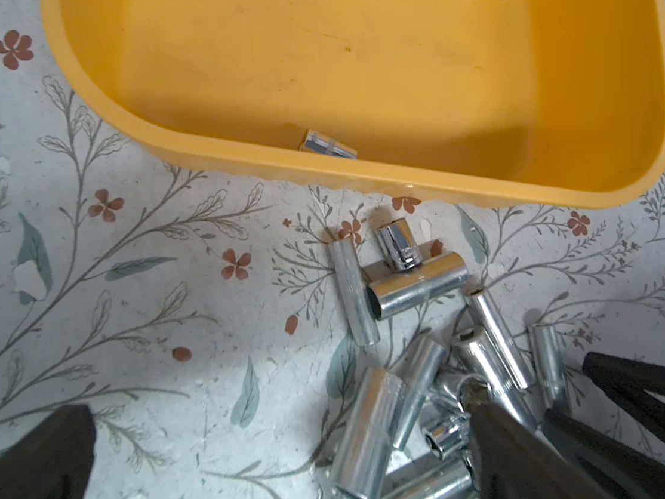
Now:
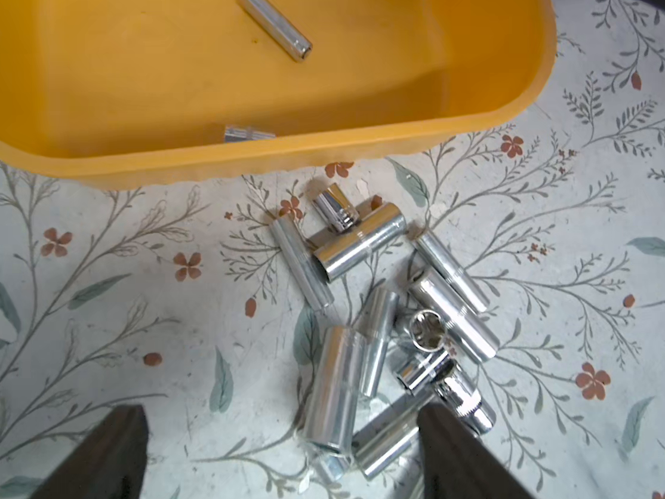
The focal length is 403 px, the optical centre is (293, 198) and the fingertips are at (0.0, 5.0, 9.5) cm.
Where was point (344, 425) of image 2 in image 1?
[373, 475]
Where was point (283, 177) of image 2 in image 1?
[349, 197]
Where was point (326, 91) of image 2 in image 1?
[408, 120]
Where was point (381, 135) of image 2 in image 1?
[464, 186]
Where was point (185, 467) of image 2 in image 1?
[193, 476]
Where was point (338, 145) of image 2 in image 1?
[419, 184]
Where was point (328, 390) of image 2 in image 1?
[363, 433]
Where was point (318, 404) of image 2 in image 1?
[350, 446]
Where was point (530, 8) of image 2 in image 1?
[655, 101]
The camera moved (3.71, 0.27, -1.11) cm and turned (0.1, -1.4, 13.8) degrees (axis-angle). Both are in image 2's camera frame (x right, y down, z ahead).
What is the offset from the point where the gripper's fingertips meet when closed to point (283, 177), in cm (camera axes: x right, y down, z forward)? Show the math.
Same point in image 1: (349, 197)
Lens distortion: small
With the camera's turn undone = (349, 197) rotated by (-0.1, 1.4, -13.8) degrees = (357, 183)
Shift in x = 357 - 283 = 74 px
Pixels from centre = 357 - 293 = 64 px
Depth = (focal length × move right - pixels from centre × move ahead) / shift = (403 × 3.71 - 64 × (-1.11)) / 74 = (1495.13 - (-71.04)) / 74 = 1566.17 / 74 = 21.2 cm
Right of the camera = (x - centre x) × depth / focal length = (283 - 293) × 21.2 / 403 = -0.5 cm
Down from the camera = (y - centre y) × depth / focal length = (177 - 198) × 21.2 / 403 = -1.1 cm
Offset = (right, down, depth) - fingertips = (-0.5, -1.1, 21.2) - (0.0, 5.0, 9.5) = (-0.5, -6.1, 11.7) cm
Between the fingers? no
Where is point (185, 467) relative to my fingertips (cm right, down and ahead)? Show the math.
Same point in image 1: (193, 476)
Lens distortion: small
With the camera's turn undone = (193, 476) rotated by (-0.1, 1.4, -13.8) degrees = (272, 491)
Shift in x = 272 - 185 = 87 px
Pixels from centre = 272 - 293 = -21 px
Depth = (focal length × move right - pixels from centre × move ahead) / shift = (403 × 3.71 - (-21) × (-1.11)) / 87 = (1495.13 - 23.31) / 87 = 1471.82 / 87 = 16.9 cm
Right of the camera ≈ -4.5 cm
Down from the camera ≈ 10.6 cm
Offset = (right, down, depth) - fingertips = (-4.5, 10.6, 16.9) - (0.0, 5.0, 9.5) = (-4.5, 5.6, 7.4) cm
Between the fingers? no
